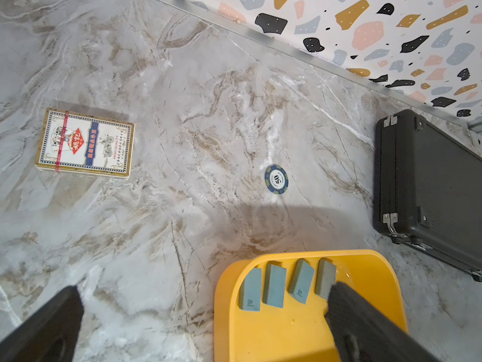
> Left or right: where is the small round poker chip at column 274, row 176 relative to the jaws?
right
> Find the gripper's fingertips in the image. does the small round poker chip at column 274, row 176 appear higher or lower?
higher
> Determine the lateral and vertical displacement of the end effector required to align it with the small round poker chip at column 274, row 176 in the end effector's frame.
right by 10.0 centimetres, down by 10.0 centimetres
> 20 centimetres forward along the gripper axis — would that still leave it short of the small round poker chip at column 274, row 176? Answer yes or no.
yes
